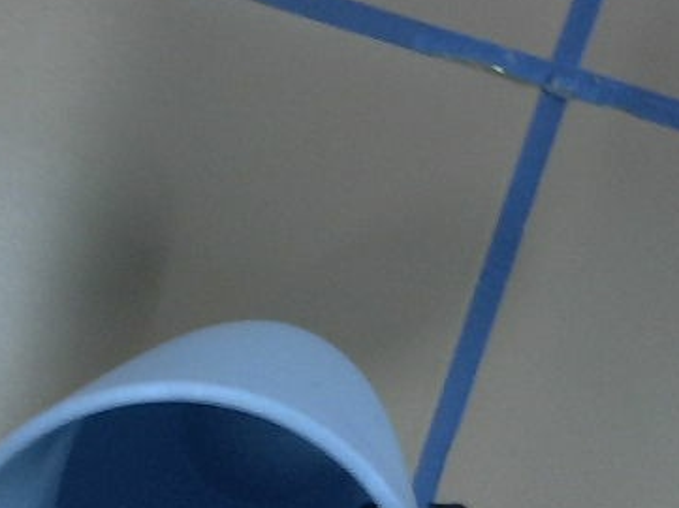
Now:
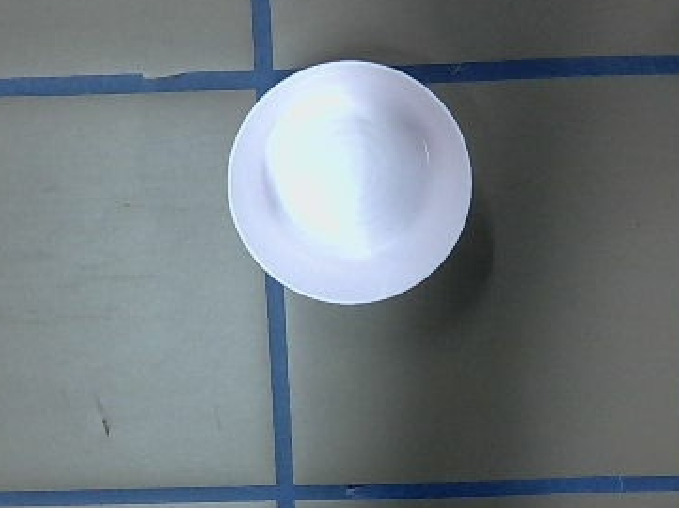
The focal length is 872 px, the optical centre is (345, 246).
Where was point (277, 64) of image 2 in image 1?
out of view
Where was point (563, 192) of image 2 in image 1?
out of view
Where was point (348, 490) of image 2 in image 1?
out of view
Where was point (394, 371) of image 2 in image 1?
out of view
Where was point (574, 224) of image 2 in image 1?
out of view
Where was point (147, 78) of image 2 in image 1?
out of view
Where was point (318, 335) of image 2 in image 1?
out of view
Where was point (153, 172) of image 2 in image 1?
out of view
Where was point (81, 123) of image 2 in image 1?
out of view
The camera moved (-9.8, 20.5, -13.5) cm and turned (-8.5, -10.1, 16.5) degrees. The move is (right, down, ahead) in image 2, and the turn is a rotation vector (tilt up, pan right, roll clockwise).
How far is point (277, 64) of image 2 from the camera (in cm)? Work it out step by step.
Same point in image 1: out of view, so can't triangulate
Depth ≈ 45.5 cm
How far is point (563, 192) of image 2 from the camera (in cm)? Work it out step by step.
Same point in image 1: out of view, so can't triangulate
Depth ≈ 46.8 cm
